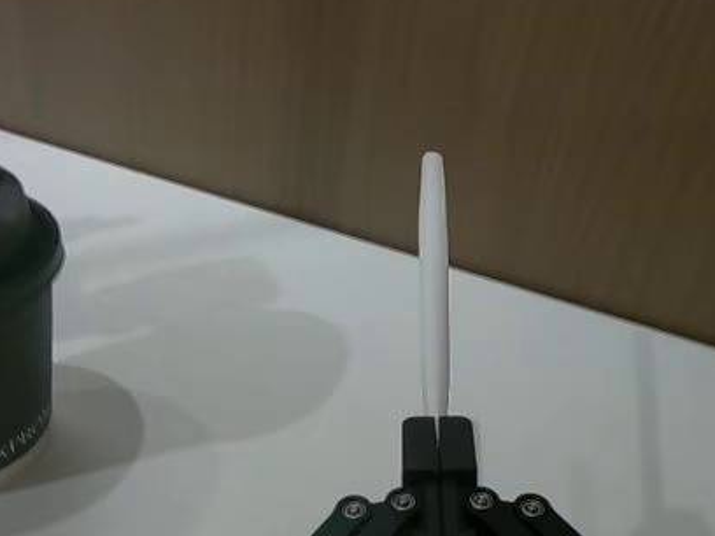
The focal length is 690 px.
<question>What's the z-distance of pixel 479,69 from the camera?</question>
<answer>37.6cm</answer>
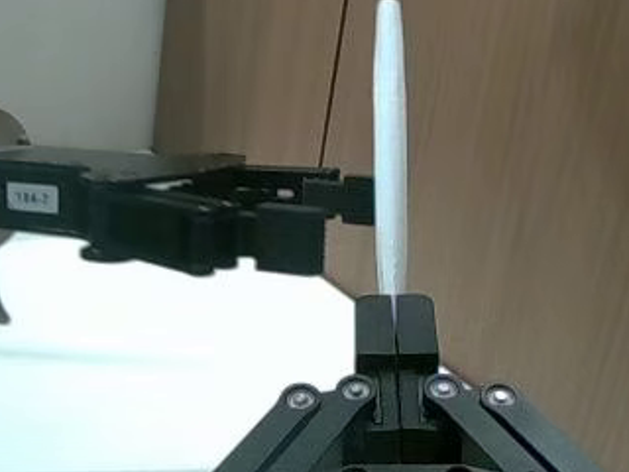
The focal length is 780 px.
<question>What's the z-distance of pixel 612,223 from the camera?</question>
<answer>48.8cm</answer>
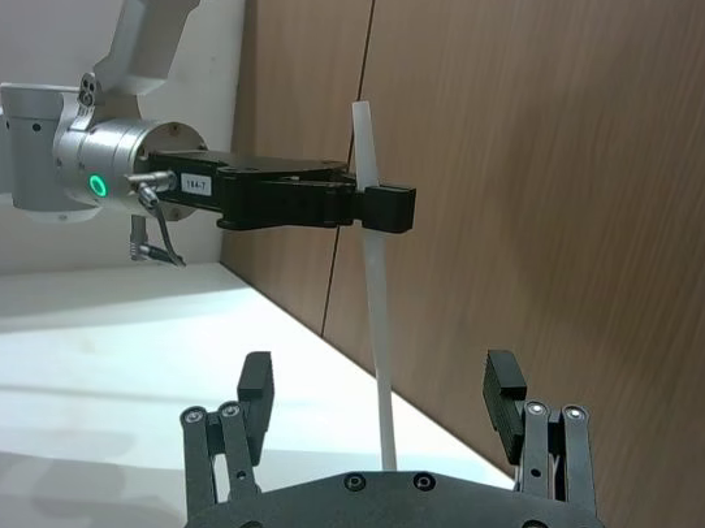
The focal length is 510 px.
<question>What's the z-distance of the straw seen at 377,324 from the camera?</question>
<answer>24.1cm</answer>
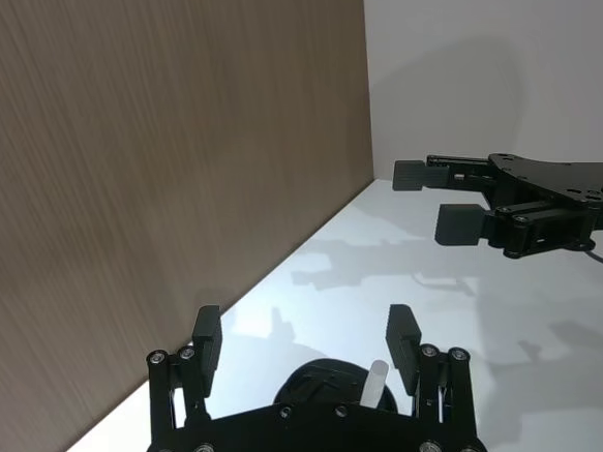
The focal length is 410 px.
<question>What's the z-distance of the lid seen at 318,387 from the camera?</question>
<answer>29.0cm</answer>
